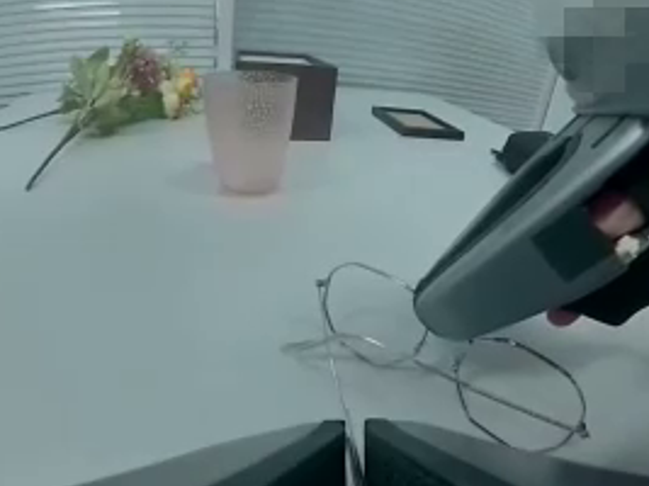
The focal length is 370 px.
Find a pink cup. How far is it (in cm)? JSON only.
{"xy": [249, 108], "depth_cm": 26.0}
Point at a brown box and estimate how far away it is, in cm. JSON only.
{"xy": [314, 78], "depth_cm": 42.0}
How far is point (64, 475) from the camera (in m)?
0.100
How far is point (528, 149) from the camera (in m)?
0.417
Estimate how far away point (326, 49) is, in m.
0.836
